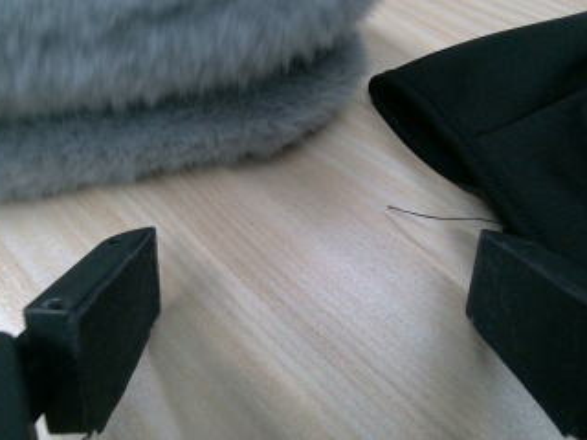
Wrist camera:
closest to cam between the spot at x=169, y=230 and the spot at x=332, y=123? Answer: The spot at x=169, y=230
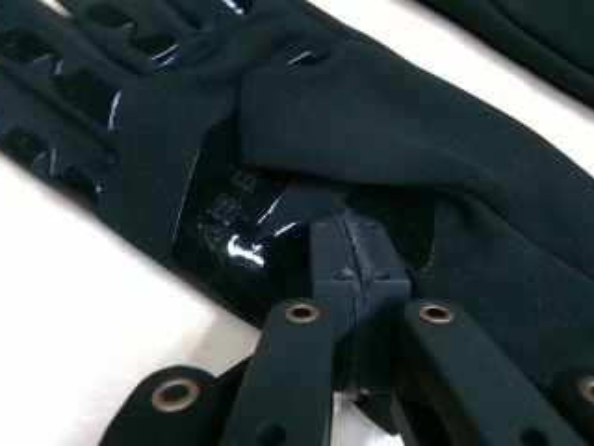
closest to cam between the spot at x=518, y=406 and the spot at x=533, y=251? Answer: The spot at x=518, y=406
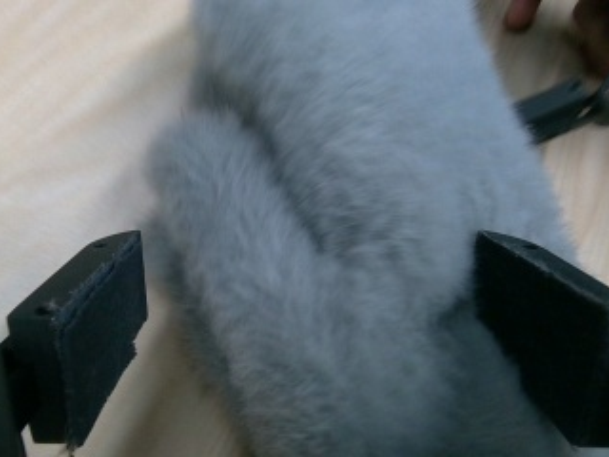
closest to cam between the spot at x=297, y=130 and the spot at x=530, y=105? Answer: The spot at x=297, y=130
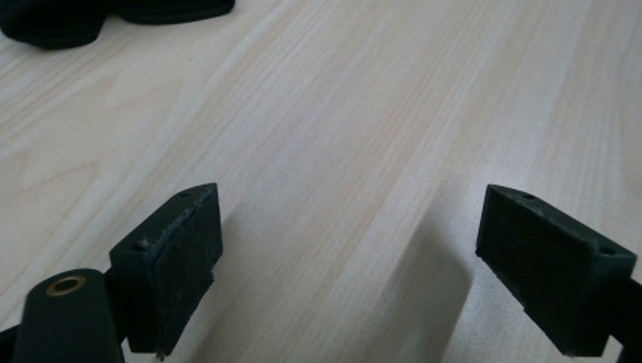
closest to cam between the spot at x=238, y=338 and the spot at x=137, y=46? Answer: The spot at x=238, y=338
